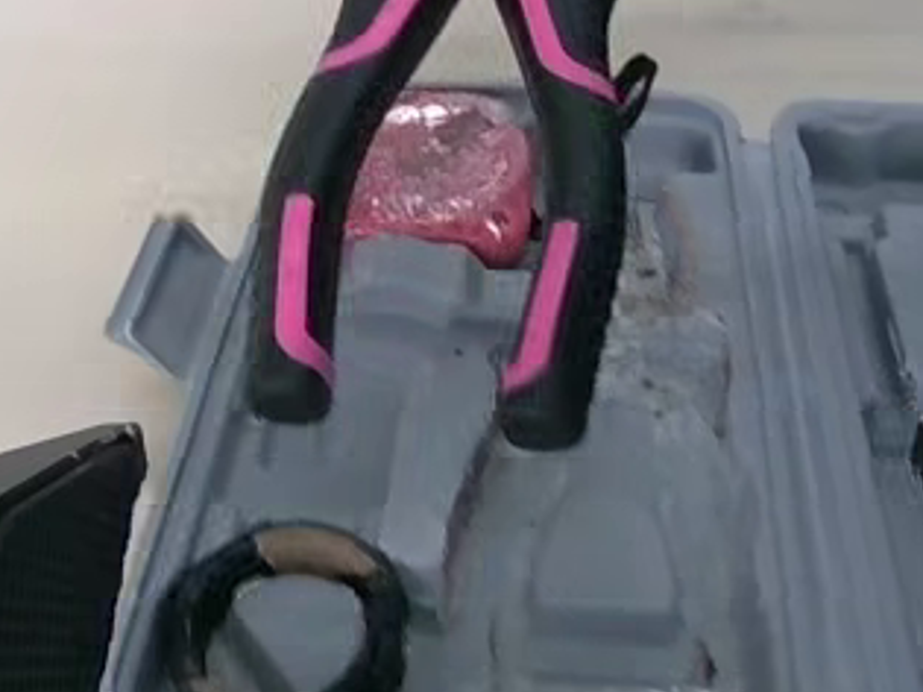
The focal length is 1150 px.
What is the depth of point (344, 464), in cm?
24.5
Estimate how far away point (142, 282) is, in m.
0.26
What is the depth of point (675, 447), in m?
0.24
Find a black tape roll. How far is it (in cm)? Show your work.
Position in the image: (276, 552)
Endpoints: (166, 656), (406, 600)
Apparent size = sqrt((406 - 166)^2 + (656 - 600)^2) = 246 px
True size ≈ 4.4 cm
Distance = focal length * true size / apparent size = 1150 * 4.4 / 246 = 20.6 cm
